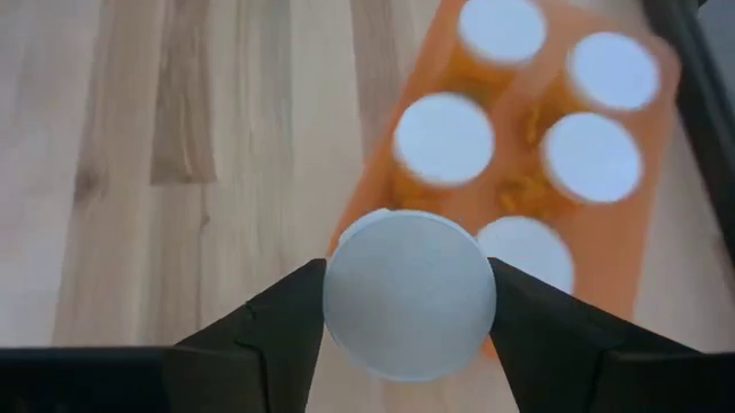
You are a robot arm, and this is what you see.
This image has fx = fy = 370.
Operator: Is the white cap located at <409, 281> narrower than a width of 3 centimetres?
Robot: Nope
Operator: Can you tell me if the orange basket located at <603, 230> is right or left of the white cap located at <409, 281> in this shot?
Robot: Right
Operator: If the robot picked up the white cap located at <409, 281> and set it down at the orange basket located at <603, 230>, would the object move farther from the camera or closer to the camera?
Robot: Farther
